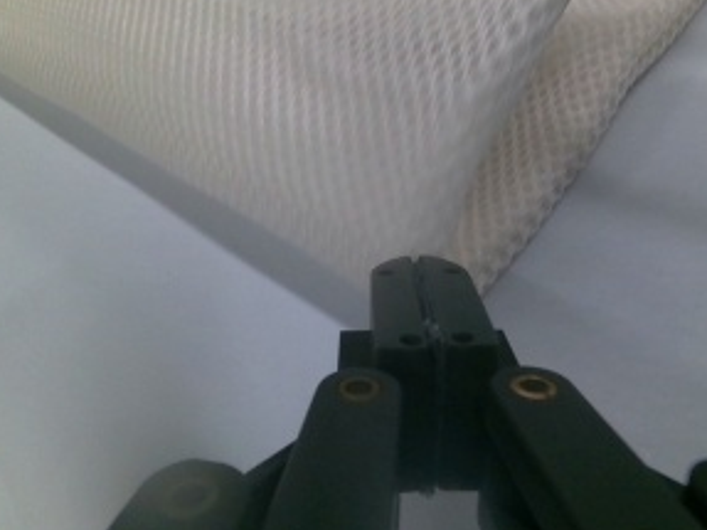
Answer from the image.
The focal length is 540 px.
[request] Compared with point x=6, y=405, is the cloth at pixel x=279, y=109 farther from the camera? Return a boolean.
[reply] false
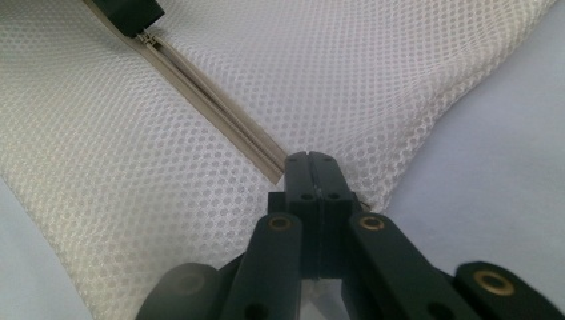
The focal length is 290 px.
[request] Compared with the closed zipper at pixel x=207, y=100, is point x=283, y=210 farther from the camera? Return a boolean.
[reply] false
